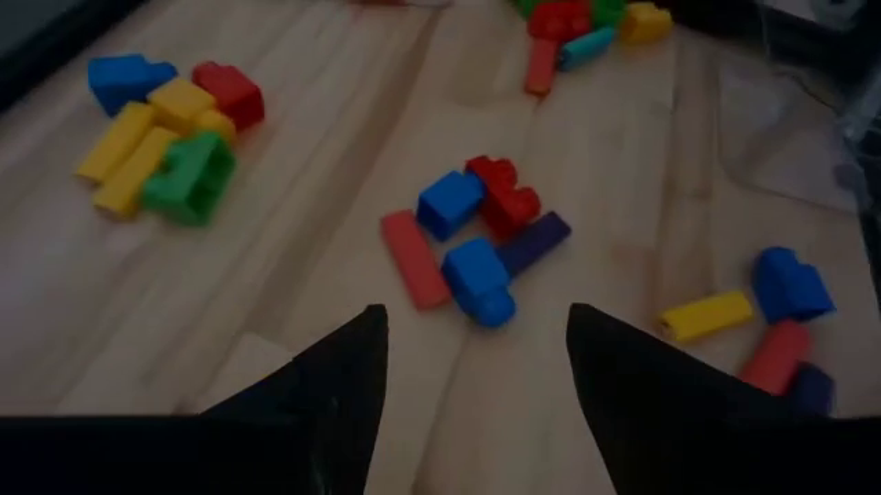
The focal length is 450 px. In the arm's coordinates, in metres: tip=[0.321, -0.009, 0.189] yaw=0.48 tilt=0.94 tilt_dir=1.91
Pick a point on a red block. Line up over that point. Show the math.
Red block: at (402, 234)
Spot straight below the gripper: (403, 455)
Gap right in the picture ≈ -0.010 m
Gap up in the picture ≈ 0.146 m
Picture right, in the arm's axes = (cos(yaw), sin(yaw)) = (cos(0.48), sin(0.48)) = (0.887, 0.462)
Picture up, in the arm's axes = (-sin(yaw), cos(yaw)) = (-0.462, 0.887)
Move = gap right × picture right + gap up × picture up = -0.010 × (0.887, 0.462) + 0.146 × (-0.462, 0.887) = (-0.076, 0.125) m
Goal = tip + move = (0.321, -0.009) + (-0.076, 0.125) = (0.245, 0.116) m
Distance to move = √((-0.076)² + 0.125²) = 0.146 m
Lined up already (within 0.02 m)? 0.146 ≥ 0.02, so no
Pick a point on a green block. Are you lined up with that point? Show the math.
Green block: at (185, 187)
Spot straight below the gripper: (403, 455)
Gap right in the picture ≈ -0.159 m
Gap up in the picture ≈ 0.155 m
Picture right, in the arm's axes = (cos(yaw), sin(yaw)) = (cos(0.48), sin(0.48)) = (0.887, 0.462)
Picture up, in the arm's axes = (-sin(yaw), cos(yaw)) = (-0.462, 0.887)
Move = gap right × picture right + gap up × picture up = -0.159 × (0.887, 0.462) + 0.155 × (-0.462, 0.887) = (-0.213, 0.064) m
Goal = tip + move = (0.321, -0.009) + (-0.213, 0.064) = (0.108, 0.055) m
Distance to move = √((-0.213)² + 0.064²) = 0.222 m
Lined up (within 0.02 m)? 0.222 ≥ 0.02, so no
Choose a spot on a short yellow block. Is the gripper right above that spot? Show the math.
Short yellow block: at (693, 321)
Spot straight below the gripper: (403, 455)
Gap right in the picture ≈ 0.209 m
Gap up in the picture ≈ 0.094 m
Picture right, in the arm's axes = (cos(yaw), sin(yaw)) = (cos(0.48), sin(0.48)) = (0.887, 0.462)
Picture up, in the arm's axes = (-sin(yaw), cos(yaw)) = (-0.462, 0.887)
Move = gap right × picture right + gap up × picture up = 0.209 × (0.887, 0.462) + 0.094 × (-0.462, 0.887) = (0.142, 0.180) m
Goal = tip + move = (0.321, -0.009) + (0.142, 0.180) = (0.463, 0.171) m
Distance to move = √(0.142² + 0.180²) = 0.229 m
Lined up (within 0.02 m)? 0.229 ≥ 0.02, so no
